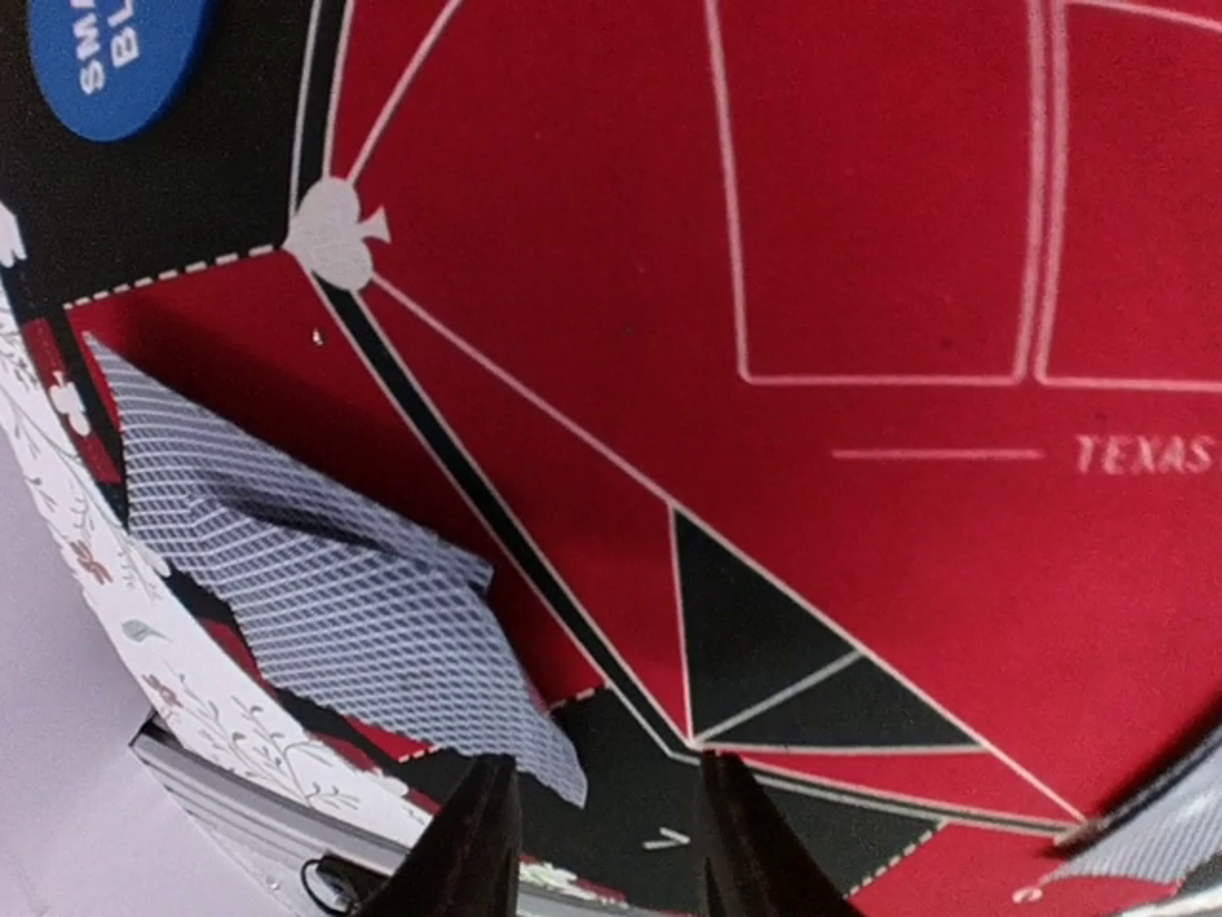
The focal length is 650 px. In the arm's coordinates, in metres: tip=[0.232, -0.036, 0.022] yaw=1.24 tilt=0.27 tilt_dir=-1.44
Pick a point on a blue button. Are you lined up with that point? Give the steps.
Blue button: at (111, 58)
Where the gripper would land: (636, 681)
Gap right in the picture ~ -0.080 m
Gap up in the picture ~ 0.110 m
Picture right, in the arm's axes = (cos(yaw), sin(yaw)) = (cos(1.24), sin(1.24)) = (0.325, 0.946)
Picture up, in the arm's axes = (-sin(yaw), cos(yaw)) = (-0.946, 0.325)
Move = gap right * picture right + gap up * picture up = -0.080 * (0.325, 0.946) + 0.110 * (-0.946, 0.325) = (-0.130, -0.040) m
New position = tip + move = (0.232, -0.036) + (-0.130, -0.040) = (0.102, -0.076) m
Distance to move = sqrt((-0.130)**2 + (-0.040)**2) = 0.136 m
Lined up (within 0.02 m)? 0.136 >= 0.02, so no
